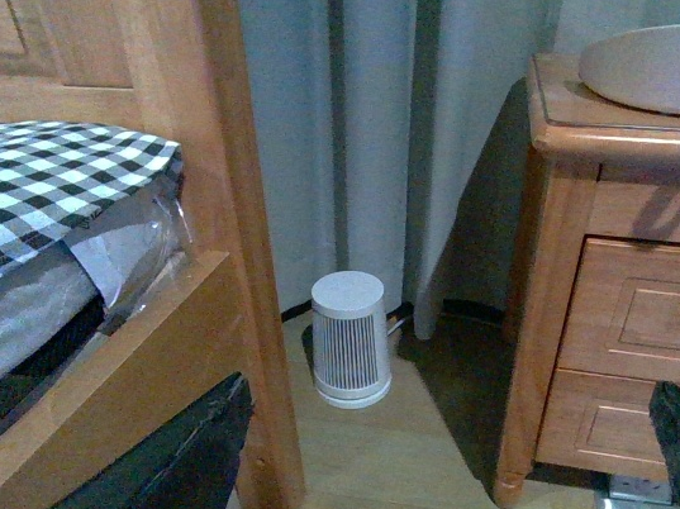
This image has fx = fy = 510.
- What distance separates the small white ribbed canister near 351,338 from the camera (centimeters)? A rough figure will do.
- Close to 78 cm.
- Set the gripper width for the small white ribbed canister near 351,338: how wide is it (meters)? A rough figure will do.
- Roughly 0.12 m.
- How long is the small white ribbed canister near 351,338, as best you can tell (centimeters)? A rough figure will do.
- Best guess, 23 cm.
